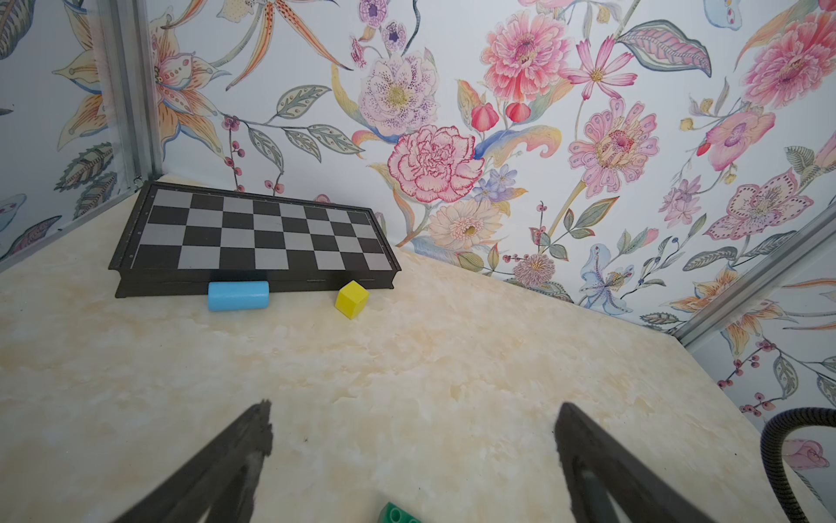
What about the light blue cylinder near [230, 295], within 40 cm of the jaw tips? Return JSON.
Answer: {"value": true}
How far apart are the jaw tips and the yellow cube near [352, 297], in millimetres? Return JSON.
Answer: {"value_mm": 285}
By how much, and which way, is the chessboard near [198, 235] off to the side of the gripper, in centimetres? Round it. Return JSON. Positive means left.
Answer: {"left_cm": 25}
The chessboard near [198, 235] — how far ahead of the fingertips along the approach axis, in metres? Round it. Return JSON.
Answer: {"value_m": 0.25}
